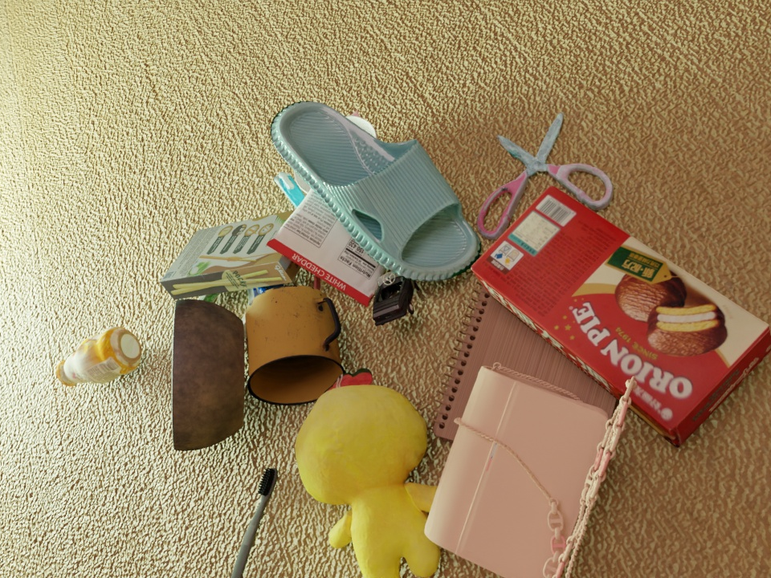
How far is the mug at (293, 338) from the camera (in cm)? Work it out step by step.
Edge pixels: (291, 286), (291, 405)
Actual size ≈ 12.6 cm
Size in pixels = 405 - 286 = 119 px
Focal length ≈ 740 px
Depth = focal length · actual size / size in pixels = 740 · 12.6 / 119 = 78.4 cm
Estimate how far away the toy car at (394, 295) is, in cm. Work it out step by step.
Edge pixels: (390, 272), (390, 322)
Actual size ≈ 5.3 cm
Size in pixels = 322 - 272 = 50 px
Depth = focal length · actual size / size in pixels = 740 · 5.3 / 50 = 78.4 cm
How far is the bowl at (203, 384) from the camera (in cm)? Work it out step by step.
Edge pixels: (203, 300), (203, 448)
Actual size ≈ 15.9 cm
Size in pixels = 448 - 300 = 148 px
Depth = focal length · actual size / size in pixels = 740 · 15.9 / 148 = 79.5 cm
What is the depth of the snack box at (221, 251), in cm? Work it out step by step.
Edge pixels: (161, 284), (294, 264)
Actual size ≈ 16.4 cm
Size in pixels = √((294 - 161)² + (284 - 264)²) = 134 px
Depth = focal length · actual size / size in pixels = 740 · 16.4 / 134 = 90.6 cm
